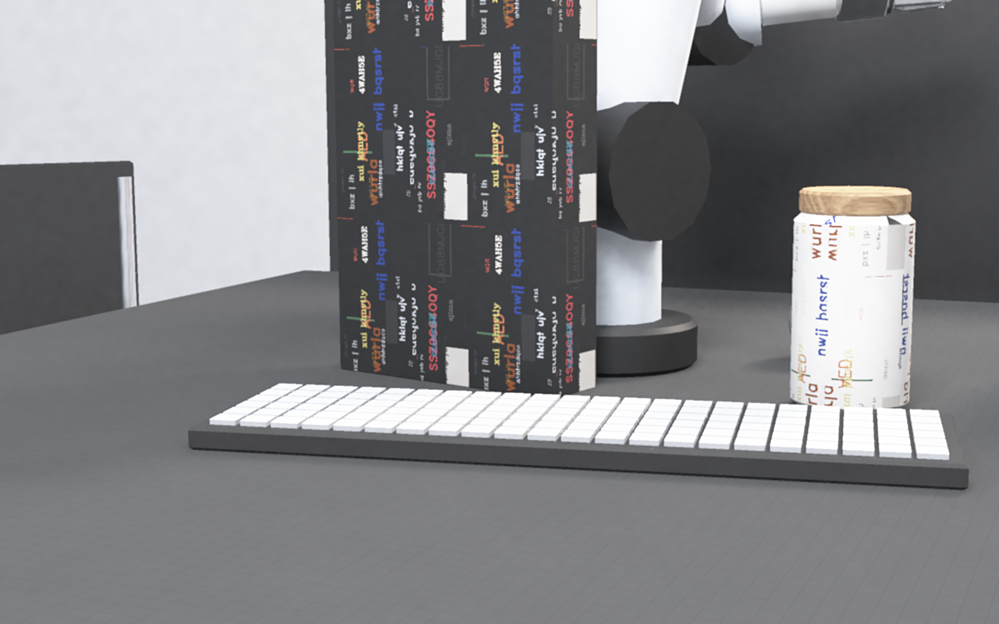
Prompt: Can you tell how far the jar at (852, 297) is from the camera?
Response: 94.2 cm.

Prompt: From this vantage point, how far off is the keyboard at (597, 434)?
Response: 83.6 cm.

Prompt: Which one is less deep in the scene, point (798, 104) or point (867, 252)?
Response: Point (867, 252).

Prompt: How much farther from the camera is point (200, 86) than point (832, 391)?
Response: 381.6 cm.

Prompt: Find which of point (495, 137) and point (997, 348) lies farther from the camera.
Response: Point (997, 348).

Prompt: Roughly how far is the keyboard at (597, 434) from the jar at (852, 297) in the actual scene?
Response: 21.1 cm.

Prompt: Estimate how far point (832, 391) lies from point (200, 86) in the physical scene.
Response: 405.9 cm.

